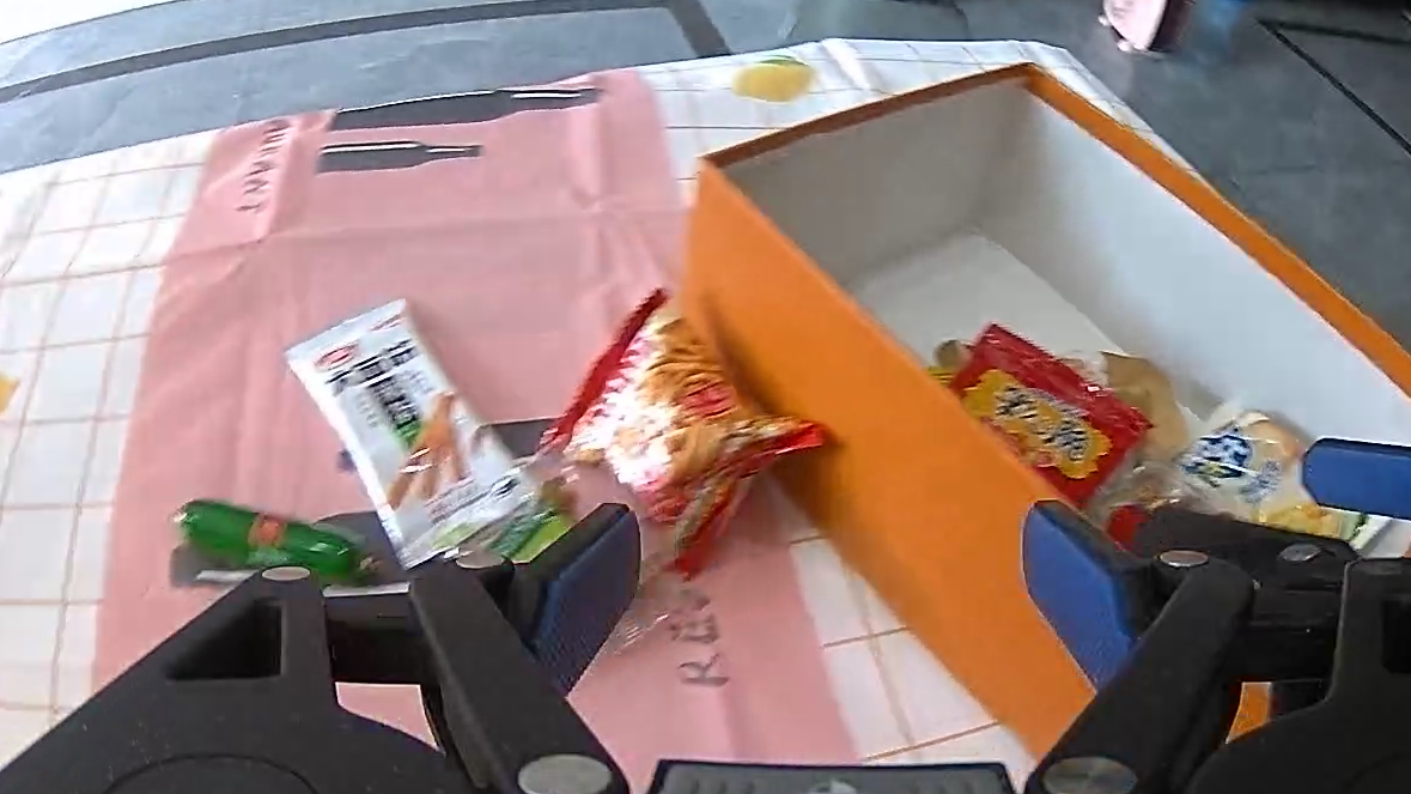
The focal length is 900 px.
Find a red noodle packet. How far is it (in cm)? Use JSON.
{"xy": [694, 429], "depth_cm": 31.9}
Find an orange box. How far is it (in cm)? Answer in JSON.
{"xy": [885, 466], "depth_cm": 30.6}
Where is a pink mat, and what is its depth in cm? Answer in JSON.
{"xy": [444, 249], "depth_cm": 42.5}
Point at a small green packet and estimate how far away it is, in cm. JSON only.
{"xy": [265, 535], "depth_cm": 27.8}
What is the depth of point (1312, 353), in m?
0.381
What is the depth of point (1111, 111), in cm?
68.6
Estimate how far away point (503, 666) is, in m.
0.076
